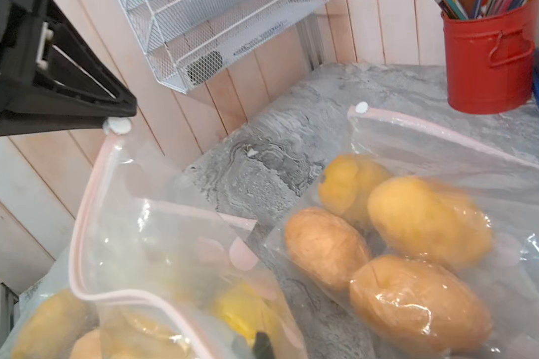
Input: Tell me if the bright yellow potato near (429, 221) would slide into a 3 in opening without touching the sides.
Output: Yes.
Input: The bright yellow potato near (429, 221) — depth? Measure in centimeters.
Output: 24.6
